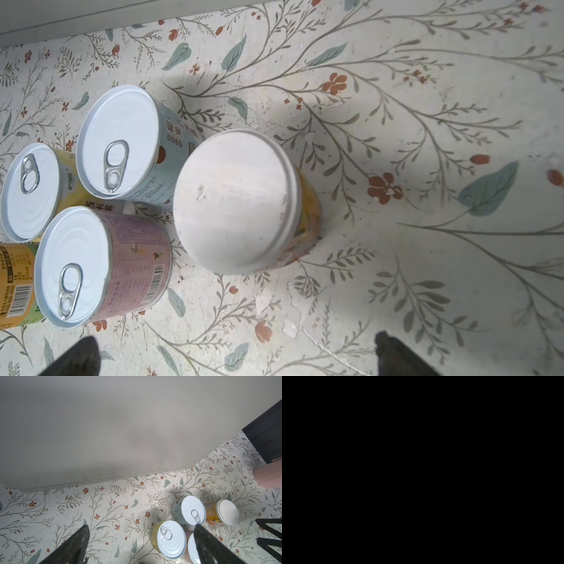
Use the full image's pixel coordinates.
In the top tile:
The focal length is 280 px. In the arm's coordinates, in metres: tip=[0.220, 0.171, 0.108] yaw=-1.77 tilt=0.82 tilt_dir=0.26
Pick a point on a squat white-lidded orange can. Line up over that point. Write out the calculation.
Squat white-lidded orange can: pixel (235, 203)
Going straight down, the gripper lands at: (302, 312)
Error right in the picture ≈ -0.011 m
Error up in the picture ≈ 0.053 m
Picture right, in the arm's axes = (cos(yaw), sin(yaw)) = (cos(-1.77), sin(-1.77)) = (-0.198, -0.980)
Picture up, in the arm's axes = (-sin(yaw), cos(yaw)) = (0.980, -0.198)
Move = error right × picture right + error up × picture up = -0.011 × (-0.198, -0.980) + 0.053 × (0.980, -0.198) = (0.054, 0.000) m
New position = tip + move = (0.220, 0.171) + (0.054, 0.000) = (0.274, 0.171) m
Length of the move = √(0.054² + 0.000²) = 0.054 m
Lined up to begin with (within 0.02 m)? 0.054 ≥ 0.02, so no
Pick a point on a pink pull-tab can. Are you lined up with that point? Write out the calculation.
Pink pull-tab can: pixel (112, 260)
Going straight down, the gripper lands at: (302, 312)
Error right in the picture ≈ -0.104 m
Error up in the picture ≈ 0.030 m
Picture right, in the arm's axes = (cos(yaw), sin(yaw)) = (cos(-1.77), sin(-1.77)) = (-0.198, -0.980)
Picture up, in the arm's axes = (-sin(yaw), cos(yaw)) = (0.980, -0.198)
Move = error right × picture right + error up × picture up = -0.104 × (-0.198, -0.980) + 0.030 × (0.980, -0.198) = (0.050, 0.096) m
New position = tip + move = (0.220, 0.171) + (0.050, 0.096) = (0.270, 0.267) m
Length of the move = √(0.050² + 0.096²) = 0.108 m
Lined up (within 0.02 m)? 0.108 ≥ 0.02, so no
